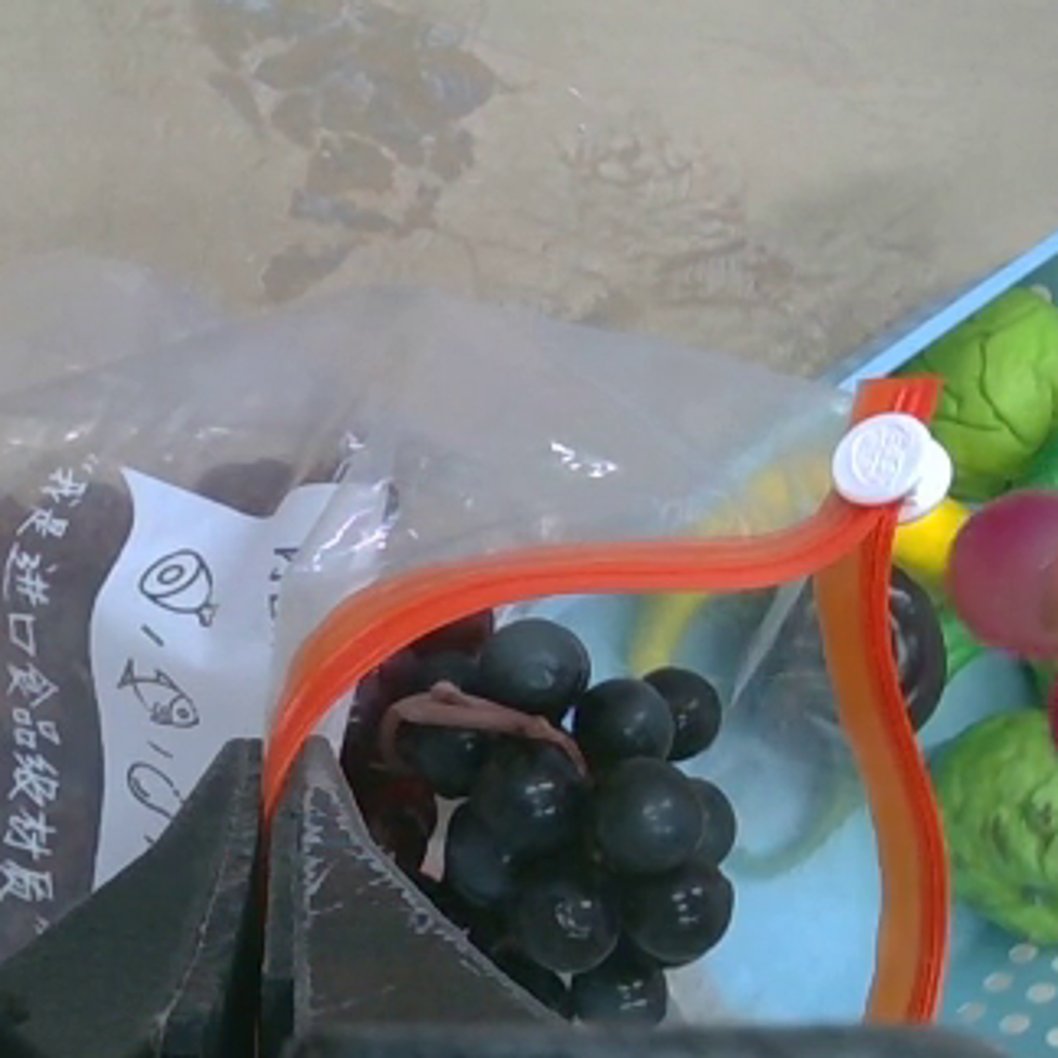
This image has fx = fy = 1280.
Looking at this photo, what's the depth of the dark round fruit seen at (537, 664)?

Approximately 22.1 centimetres.

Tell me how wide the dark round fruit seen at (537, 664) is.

Something like 2.0 centimetres.

